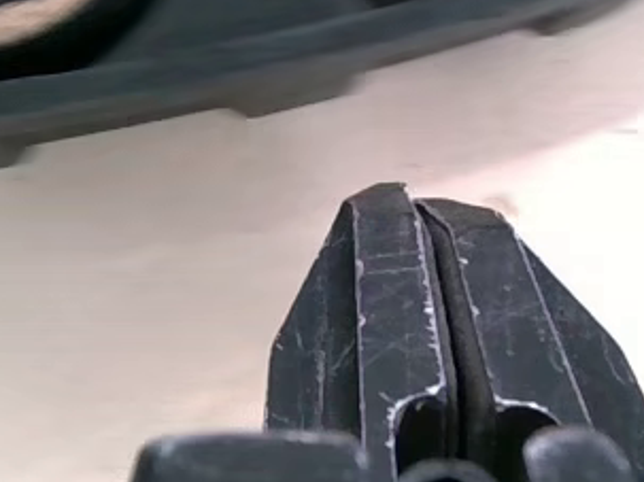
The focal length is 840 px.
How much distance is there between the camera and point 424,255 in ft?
0.255

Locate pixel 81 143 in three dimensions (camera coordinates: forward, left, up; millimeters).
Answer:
(130, 36, 15)

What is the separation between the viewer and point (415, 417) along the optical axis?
6.3 cm

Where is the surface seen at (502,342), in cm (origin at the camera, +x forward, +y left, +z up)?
(6.7, -1.5, -0.8)

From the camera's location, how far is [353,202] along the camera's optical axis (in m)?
0.091

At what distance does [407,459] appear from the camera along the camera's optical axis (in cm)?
6.4

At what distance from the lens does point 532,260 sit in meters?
0.077

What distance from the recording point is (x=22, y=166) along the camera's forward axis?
13.0cm

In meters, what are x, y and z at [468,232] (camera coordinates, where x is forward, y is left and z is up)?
(0.081, -0.014, 0.001)

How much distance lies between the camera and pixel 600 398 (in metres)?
0.064

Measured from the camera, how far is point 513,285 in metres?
0.074

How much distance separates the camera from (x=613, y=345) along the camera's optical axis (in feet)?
0.226
